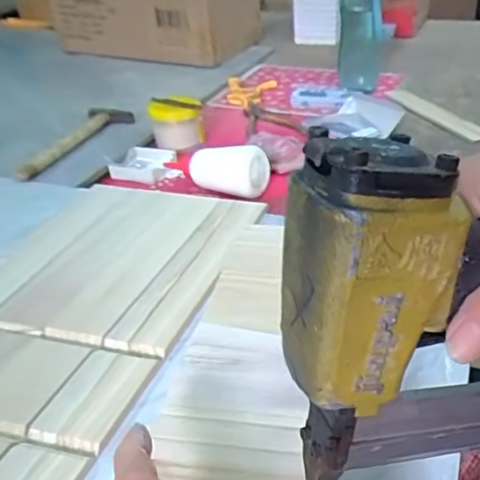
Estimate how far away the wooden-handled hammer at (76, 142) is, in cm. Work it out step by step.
Edges: (17, 177), (131, 112)
Physical size across the view ≈ 19.2 cm
Apparent size = √((131 − 17)² + (177 − 112)²) = 131 px
Focal length ≈ 550 px
Depth = focal length × physical size / apparent size = 550 × 19.2 / 131 = 80.6 cm
